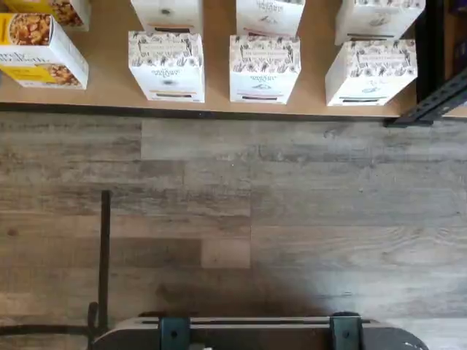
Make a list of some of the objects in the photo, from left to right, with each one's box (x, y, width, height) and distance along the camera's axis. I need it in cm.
1. white tea box: [0, 13, 89, 76], 74.6 cm
2. white tea box: [128, 31, 77, 72], 74.8 cm
3. white tea box: [230, 36, 71, 68], 75.3 cm
4. white tea box: [236, 0, 69, 36], 82.9 cm
5. white tea box: [325, 40, 92, 66], 75.4 cm
6. white tea box: [335, 0, 91, 45], 84.3 cm

